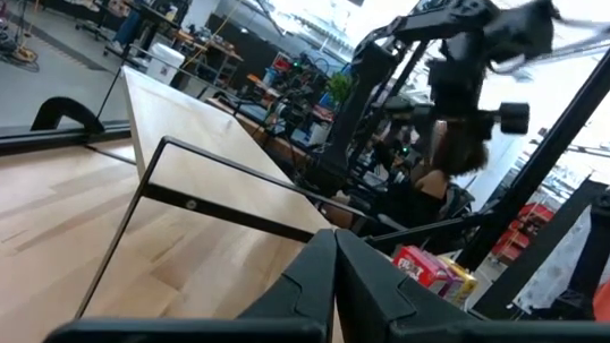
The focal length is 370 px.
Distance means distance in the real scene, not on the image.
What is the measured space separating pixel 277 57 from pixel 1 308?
445.2 cm

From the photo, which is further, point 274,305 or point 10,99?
point 10,99

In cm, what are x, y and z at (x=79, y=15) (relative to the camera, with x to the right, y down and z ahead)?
(-278.4, -193.3, 454.4)

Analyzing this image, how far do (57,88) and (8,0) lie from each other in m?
1.138

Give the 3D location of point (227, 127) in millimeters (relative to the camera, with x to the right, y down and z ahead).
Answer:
(-114, -65, 541)

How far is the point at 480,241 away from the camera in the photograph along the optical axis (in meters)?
0.741

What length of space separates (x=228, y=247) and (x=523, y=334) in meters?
0.532

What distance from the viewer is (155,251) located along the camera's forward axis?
0.438 meters

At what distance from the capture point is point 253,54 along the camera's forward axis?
448.5 centimetres

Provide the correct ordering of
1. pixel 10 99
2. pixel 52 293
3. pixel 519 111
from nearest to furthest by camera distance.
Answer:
pixel 52 293
pixel 519 111
pixel 10 99

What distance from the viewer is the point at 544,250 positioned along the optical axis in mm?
3403

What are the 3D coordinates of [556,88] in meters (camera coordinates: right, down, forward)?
(2.500, -0.824, 3.654)

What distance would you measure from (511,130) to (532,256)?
3.683 m

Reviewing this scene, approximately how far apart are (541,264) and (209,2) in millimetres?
4585

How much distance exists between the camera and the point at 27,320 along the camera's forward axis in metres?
0.270

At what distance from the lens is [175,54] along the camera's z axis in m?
4.555

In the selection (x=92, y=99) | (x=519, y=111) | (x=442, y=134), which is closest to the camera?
(x=519, y=111)

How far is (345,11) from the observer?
14.327 ft

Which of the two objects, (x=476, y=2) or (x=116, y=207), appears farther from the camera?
(x=476, y=2)

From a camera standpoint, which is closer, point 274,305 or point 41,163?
point 274,305

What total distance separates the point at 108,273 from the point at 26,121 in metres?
2.672

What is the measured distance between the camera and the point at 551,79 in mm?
3678

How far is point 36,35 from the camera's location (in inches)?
163.41
